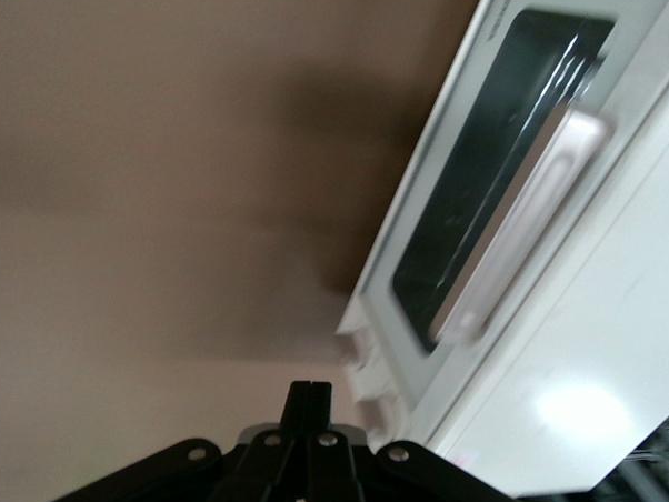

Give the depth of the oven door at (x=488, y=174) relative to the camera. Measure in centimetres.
~26.3 cm

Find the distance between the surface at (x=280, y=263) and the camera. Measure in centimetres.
~41.2 cm

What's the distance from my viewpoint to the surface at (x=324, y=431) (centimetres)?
~11.1 cm

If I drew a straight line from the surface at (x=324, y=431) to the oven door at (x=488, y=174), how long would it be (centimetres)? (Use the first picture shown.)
~20.4 cm

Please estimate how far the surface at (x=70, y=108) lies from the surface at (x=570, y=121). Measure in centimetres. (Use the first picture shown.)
~30.8 cm

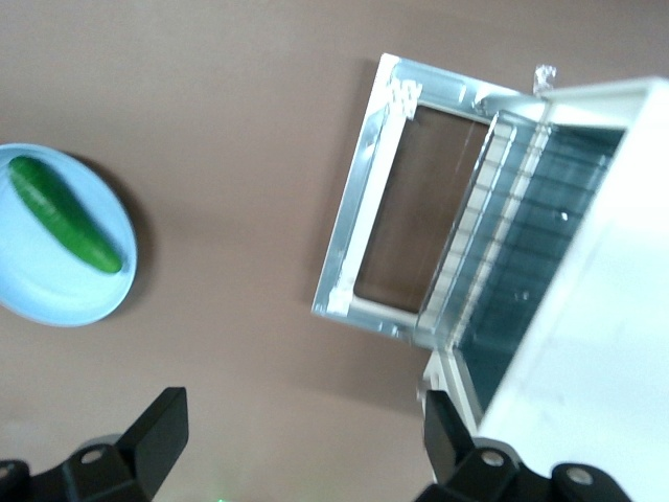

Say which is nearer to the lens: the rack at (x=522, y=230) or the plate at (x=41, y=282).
the rack

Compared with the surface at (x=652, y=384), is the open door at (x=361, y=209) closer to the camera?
no

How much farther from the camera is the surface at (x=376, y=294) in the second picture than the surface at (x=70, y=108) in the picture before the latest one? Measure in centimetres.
21.1 cm

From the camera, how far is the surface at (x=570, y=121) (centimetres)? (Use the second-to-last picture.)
~17.9 cm

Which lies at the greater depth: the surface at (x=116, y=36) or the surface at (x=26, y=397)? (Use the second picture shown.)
the surface at (x=26, y=397)

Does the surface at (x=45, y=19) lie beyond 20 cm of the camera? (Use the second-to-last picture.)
yes

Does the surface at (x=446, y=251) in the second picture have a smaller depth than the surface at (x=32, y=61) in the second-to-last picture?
no

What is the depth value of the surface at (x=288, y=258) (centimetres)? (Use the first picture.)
~41.1 cm

